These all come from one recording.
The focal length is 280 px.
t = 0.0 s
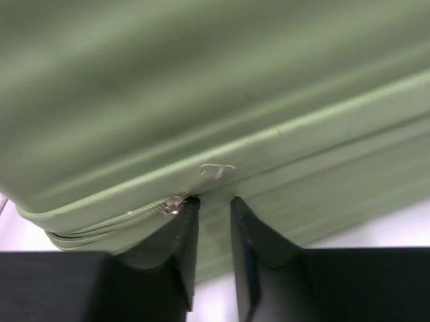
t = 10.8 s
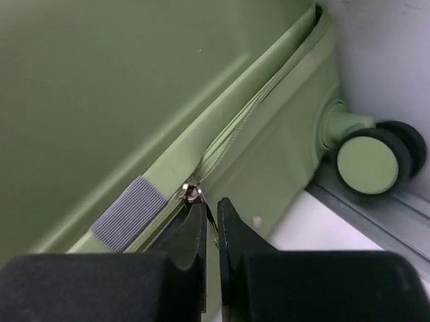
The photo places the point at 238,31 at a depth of 18.5cm.
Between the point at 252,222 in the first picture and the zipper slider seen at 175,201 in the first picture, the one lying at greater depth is the zipper slider seen at 175,201 in the first picture.
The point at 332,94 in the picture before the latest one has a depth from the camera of 12.7cm.
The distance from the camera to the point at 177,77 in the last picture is 17.3cm.
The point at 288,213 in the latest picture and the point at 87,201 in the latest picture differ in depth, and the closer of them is the point at 87,201 in the latest picture.
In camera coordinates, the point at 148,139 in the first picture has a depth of 12.3cm.
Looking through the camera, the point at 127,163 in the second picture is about 16.0cm away.
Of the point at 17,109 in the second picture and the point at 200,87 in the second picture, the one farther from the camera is the point at 200,87 in the second picture.
